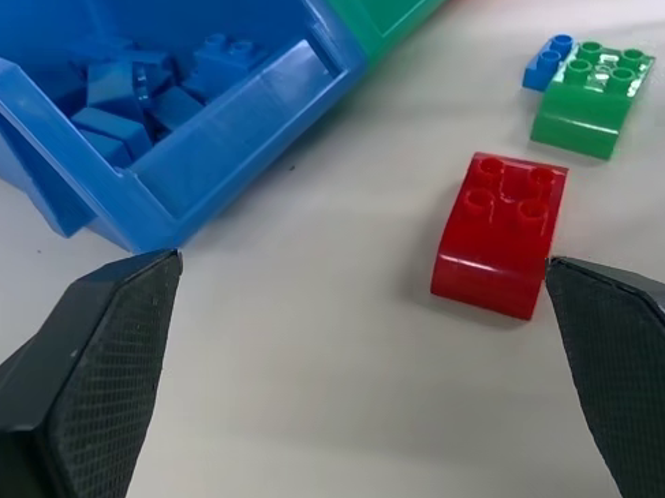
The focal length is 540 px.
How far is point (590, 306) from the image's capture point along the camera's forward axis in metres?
0.088

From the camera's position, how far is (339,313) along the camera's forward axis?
181 mm

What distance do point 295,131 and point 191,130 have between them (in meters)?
0.041

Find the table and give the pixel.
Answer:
[298,412]

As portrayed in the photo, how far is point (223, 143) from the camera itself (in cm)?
17.8

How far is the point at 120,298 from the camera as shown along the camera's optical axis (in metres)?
0.074

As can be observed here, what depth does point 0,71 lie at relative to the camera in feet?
0.473

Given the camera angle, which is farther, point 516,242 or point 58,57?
point 58,57

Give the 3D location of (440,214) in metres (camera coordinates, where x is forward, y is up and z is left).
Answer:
(0.204, 0.013, -0.041)

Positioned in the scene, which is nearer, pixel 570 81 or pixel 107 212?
pixel 107 212

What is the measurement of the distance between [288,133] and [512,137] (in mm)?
100

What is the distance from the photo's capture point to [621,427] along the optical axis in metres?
0.078

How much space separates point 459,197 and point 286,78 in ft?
0.250

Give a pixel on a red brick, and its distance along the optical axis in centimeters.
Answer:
(500, 231), 16.7 centimeters

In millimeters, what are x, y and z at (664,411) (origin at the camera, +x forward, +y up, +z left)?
(69, -21, -43)

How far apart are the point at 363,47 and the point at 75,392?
7.51 inches

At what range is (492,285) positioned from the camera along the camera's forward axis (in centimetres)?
16.4

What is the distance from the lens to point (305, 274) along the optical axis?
19.3 cm

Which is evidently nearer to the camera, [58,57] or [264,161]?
[264,161]
